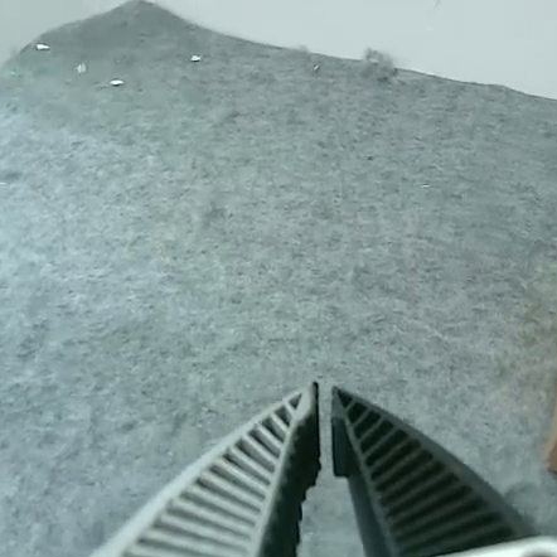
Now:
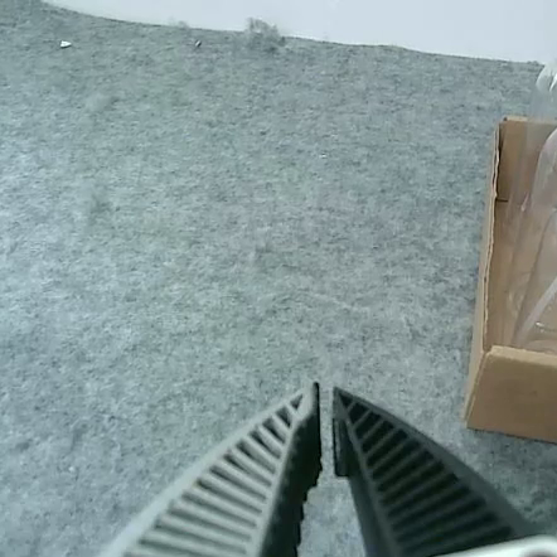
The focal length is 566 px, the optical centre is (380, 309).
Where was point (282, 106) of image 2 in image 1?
[390, 134]
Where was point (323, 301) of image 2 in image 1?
[415, 327]
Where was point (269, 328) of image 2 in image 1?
[361, 346]
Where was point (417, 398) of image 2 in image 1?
[500, 433]
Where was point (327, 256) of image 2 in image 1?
[422, 283]
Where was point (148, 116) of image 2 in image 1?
[264, 131]
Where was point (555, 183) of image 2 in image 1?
out of view
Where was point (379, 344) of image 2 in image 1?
[467, 375]
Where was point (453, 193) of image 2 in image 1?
[550, 235]
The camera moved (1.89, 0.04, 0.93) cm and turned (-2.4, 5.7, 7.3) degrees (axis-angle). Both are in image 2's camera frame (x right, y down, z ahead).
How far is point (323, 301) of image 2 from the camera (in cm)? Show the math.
In image 1: (415, 327)
Lens distortion: small
Without the rotation = (415, 327) rotated by (2.4, -5.7, -7.3) degrees = (359, 302)
Parallax in x = 359 - 323 = 36 px
Pixels from centre = 359 - 380 = -21 px
Depth = (focal length × move right - pixels from centre × move ahead) / parallax = (566 × 1.89 - (-21) × 0.93) / 36 = (1069.74 - (-19.53)) / 36 = 1089.27 / 36 = 30.3 cm
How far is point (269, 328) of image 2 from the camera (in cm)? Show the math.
In image 1: (361, 346)
Lens distortion: small
Without the rotation = (361, 346) rotated by (2.4, -5.7, -7.3) degrees = (308, 328)
Parallax in x = 308 - 269 = 39 px
Pixels from centre = 308 - 380 = -72 px
Depth = (focal length × move right - pixels from centre × move ahead) / parallax = (566 × 1.89 - (-72) × 0.93) / 39 = (1069.74 - (-66.96)) / 39 = 1136.7 / 39 = 29.1 cm
